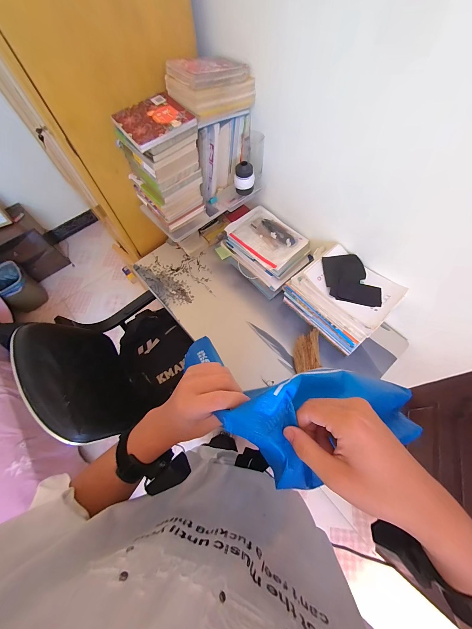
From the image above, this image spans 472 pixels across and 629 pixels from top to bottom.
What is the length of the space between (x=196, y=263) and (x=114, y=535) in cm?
87.2

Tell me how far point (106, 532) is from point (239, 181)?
89.6 centimetres

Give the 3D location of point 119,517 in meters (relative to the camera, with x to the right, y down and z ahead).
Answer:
(-0.145, 0.253, 0.299)

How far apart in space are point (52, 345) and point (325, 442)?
83.9 centimetres

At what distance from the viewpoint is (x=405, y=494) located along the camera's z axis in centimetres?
19.4

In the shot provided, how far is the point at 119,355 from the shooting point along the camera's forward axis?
106.1 cm

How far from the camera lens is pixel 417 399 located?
1084 millimetres

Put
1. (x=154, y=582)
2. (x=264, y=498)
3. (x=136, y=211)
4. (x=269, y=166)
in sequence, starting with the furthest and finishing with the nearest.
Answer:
(x=136, y=211) > (x=269, y=166) > (x=264, y=498) > (x=154, y=582)

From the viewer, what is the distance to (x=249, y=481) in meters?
0.439

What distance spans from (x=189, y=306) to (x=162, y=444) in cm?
65.7

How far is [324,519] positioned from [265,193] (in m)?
1.499

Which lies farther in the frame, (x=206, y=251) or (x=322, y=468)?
(x=206, y=251)

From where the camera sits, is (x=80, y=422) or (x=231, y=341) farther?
(x=231, y=341)

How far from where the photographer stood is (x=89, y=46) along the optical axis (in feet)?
1.871

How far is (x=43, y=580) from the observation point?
201 mm

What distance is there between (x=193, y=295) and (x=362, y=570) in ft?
4.636

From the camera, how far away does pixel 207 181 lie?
847 millimetres

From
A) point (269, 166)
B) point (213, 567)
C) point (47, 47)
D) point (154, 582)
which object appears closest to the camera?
point (154, 582)

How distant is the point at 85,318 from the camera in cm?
181.0

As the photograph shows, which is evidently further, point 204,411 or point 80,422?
point 80,422

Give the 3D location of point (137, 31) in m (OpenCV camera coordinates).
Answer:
(-0.245, -0.705, 0.600)

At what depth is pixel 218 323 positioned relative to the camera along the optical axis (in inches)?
36.33

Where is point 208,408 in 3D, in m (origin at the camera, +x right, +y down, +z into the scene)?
(-0.030, 0.103, 0.262)
